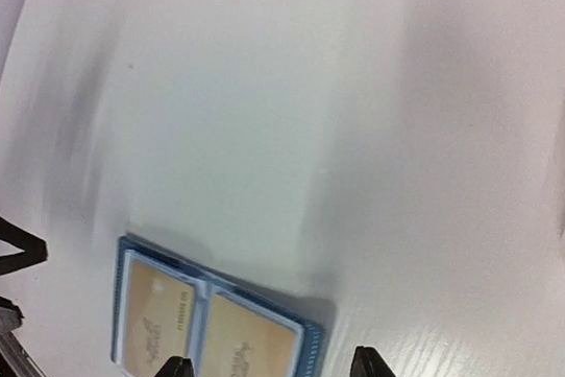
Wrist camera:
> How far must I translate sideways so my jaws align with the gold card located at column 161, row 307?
left 6.1cm
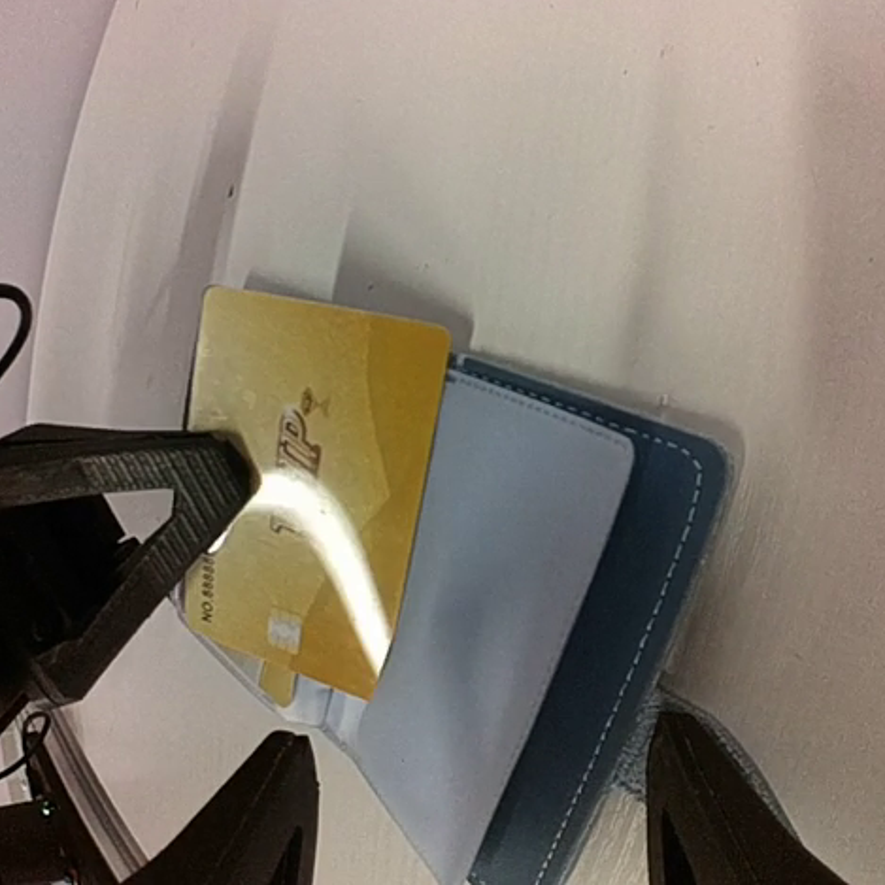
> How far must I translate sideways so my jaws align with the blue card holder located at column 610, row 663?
right 2.2cm
